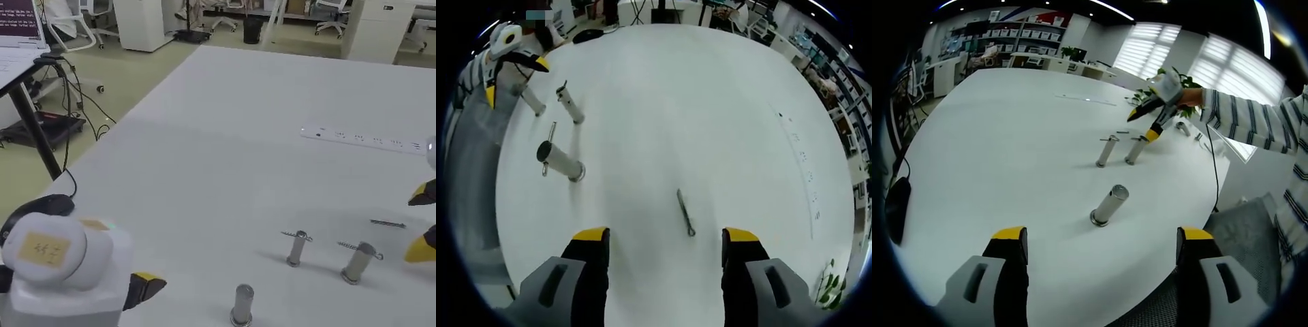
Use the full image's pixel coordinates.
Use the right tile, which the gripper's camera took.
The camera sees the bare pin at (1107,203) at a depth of 15.4 centimetres.
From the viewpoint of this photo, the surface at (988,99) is 30.1 centimetres away.
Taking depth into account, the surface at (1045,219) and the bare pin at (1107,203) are 7.8 centimetres apart.
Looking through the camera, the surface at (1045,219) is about 15.8 centimetres away.
